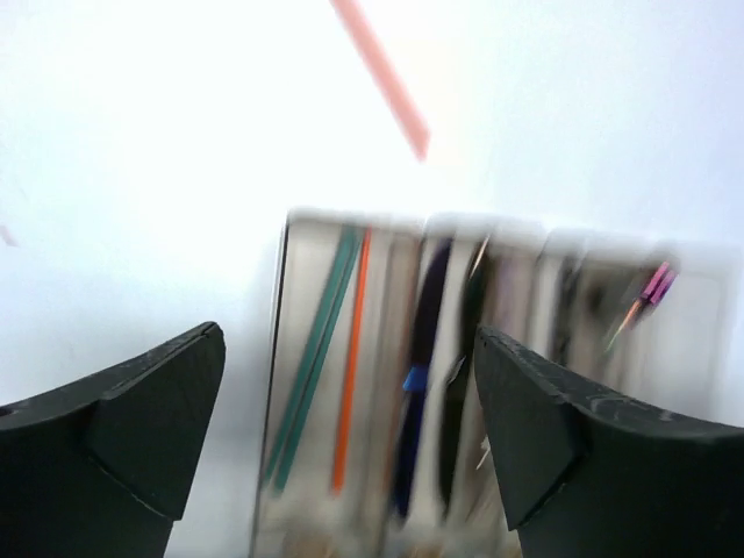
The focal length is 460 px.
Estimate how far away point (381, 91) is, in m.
0.317
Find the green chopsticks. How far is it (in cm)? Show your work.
Pixel: (312, 349)
Edges: (274, 482), (354, 227)
Size in the image = sqrt((354 - 274)**2 + (482 - 227)**2) = 267 px
Physical size ~ 19.0 cm
Depth = focal length * physical size / size in the image = 460 * 19.0 / 267 = 32.7 cm
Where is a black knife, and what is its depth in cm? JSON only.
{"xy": [459, 384], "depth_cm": 34.4}
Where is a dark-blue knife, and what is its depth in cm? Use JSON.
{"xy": [419, 384], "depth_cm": 33.8}
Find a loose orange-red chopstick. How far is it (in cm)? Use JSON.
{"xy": [384, 81], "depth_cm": 31.7}
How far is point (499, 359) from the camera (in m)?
0.121
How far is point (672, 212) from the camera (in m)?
0.379
